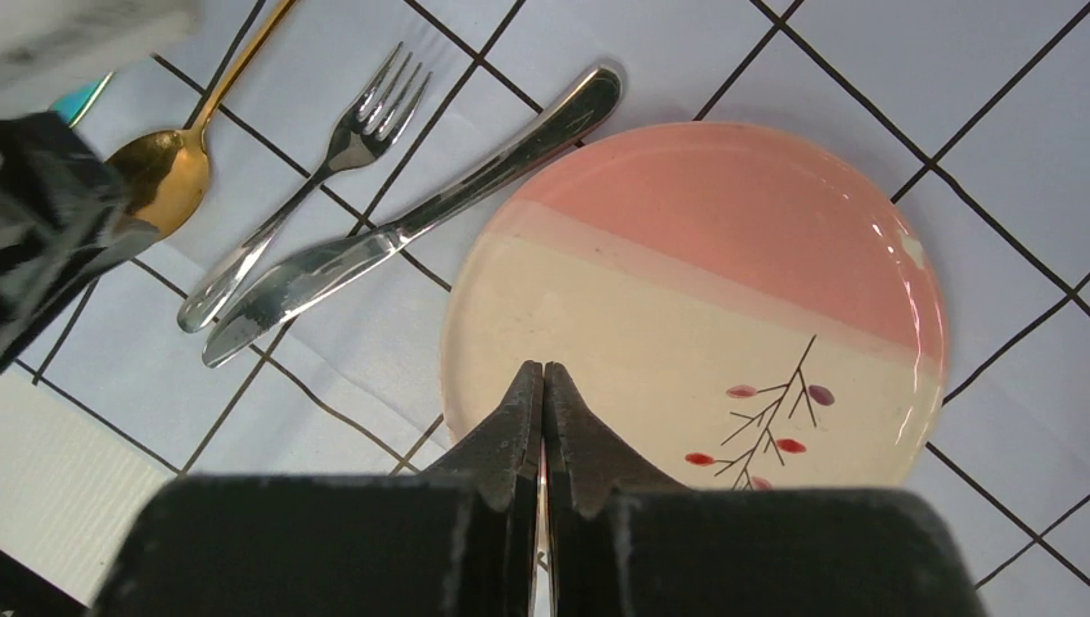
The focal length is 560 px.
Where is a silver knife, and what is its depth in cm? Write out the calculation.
Pixel: (301, 282)
Endpoints: (207, 340), (622, 81)
Apparent size = sqrt((622 - 207)^2 + (340 - 81)^2) = 489 px
Actual size: about 21.8 cm
Depth = focal length * actual size / apparent size = 560 * 21.8 / 489 = 25.0 cm
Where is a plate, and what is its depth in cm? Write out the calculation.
Pixel: (698, 264)
Endpoints: (471, 254), (945, 351)
Apparent size = sqrt((945 - 471)^2 + (351 - 254)^2) = 484 px
Actual size: about 20.0 cm
Depth = focal length * actual size / apparent size = 560 * 20.0 / 484 = 23.1 cm
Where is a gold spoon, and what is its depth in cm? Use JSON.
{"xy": [165, 166], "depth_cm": 23.5}
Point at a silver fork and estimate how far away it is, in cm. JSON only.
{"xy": [369, 127], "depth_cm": 22.9}
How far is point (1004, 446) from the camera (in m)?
0.244
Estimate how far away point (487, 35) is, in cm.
21.8
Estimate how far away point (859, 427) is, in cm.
24.0
